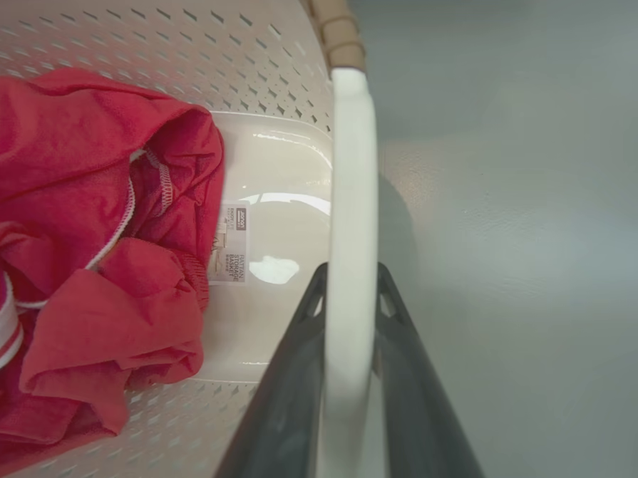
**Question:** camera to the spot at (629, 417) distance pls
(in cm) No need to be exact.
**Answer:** 17cm

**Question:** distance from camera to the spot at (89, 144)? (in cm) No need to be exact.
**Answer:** 19cm

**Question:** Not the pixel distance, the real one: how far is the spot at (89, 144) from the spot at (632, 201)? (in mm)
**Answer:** 294mm

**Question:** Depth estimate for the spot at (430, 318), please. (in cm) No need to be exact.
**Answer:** 21cm

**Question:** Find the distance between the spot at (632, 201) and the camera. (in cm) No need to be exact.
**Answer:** 18cm

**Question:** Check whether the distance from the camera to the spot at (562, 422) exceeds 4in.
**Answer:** yes

